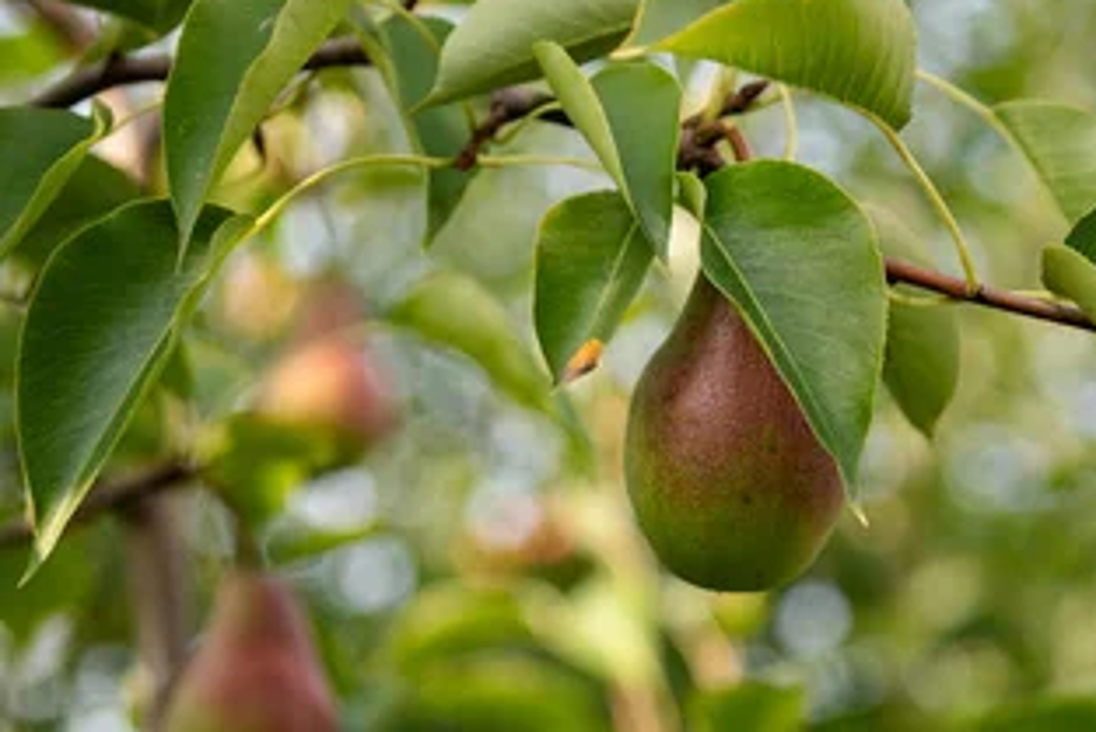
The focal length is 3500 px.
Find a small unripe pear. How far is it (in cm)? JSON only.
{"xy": [726, 457], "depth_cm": 71.0}
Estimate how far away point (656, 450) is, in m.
0.720
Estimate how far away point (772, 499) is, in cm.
71.2
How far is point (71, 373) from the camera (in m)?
0.676
